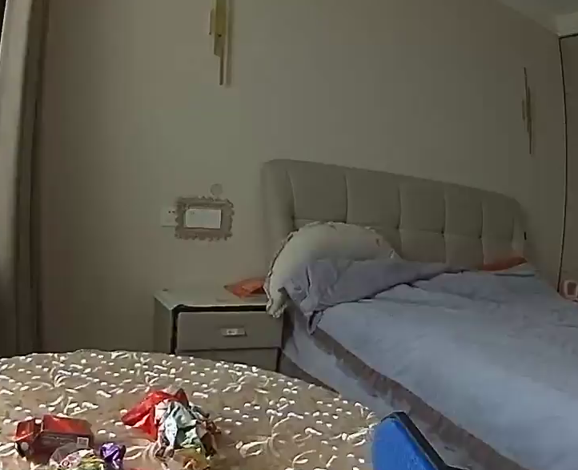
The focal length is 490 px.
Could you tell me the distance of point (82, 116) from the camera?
1.997 meters

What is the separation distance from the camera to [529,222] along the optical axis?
3.274m

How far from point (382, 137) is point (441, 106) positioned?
52.1 cm

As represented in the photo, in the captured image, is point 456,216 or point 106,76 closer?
point 106,76

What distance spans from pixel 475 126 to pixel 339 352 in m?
1.992

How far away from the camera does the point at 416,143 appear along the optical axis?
277.4 centimetres

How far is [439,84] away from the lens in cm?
284.2

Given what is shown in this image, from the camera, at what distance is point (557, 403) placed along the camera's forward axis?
0.938 m

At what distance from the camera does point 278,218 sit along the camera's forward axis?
7.512 feet

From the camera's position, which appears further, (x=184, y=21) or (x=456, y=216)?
(x=456, y=216)

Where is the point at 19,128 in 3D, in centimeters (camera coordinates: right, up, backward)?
(-90.3, 39.3, -149.5)

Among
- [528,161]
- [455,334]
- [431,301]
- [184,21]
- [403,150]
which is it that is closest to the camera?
[455,334]

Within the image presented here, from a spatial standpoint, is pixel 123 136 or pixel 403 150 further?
pixel 403 150

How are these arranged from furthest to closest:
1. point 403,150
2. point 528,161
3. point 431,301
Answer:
point 528,161, point 403,150, point 431,301

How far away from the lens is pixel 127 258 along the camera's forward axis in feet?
6.984

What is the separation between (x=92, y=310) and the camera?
2071 millimetres

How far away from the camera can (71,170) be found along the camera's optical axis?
1.990 meters

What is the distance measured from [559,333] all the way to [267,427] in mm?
1400

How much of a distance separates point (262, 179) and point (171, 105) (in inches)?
21.80

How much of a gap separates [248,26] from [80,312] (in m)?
1.602

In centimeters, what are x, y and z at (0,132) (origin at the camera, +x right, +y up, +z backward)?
(-95.8, 37.8, -145.4)

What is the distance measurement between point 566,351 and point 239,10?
6.690 ft

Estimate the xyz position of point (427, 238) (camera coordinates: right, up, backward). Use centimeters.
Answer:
(77.5, -0.4, -269.0)
